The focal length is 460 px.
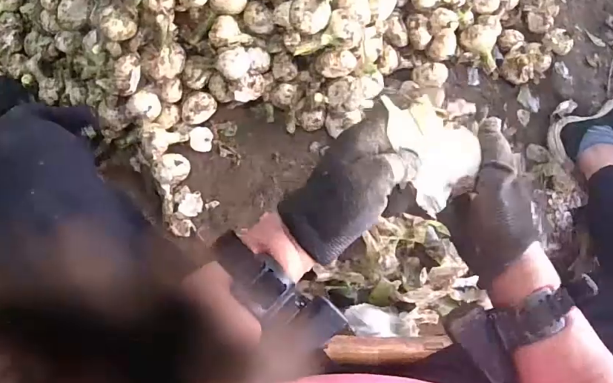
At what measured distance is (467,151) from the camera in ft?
1.154

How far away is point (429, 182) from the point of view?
0.337 metres

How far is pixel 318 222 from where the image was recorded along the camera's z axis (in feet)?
1.044

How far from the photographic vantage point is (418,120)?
1.072ft

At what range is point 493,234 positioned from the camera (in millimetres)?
322

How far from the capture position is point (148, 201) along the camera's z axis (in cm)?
65.1

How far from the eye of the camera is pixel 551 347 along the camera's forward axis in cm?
29.4

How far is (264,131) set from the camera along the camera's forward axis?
0.675 m

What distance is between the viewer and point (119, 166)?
0.666 meters

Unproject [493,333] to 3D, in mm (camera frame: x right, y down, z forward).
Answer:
(142, 110, 319)
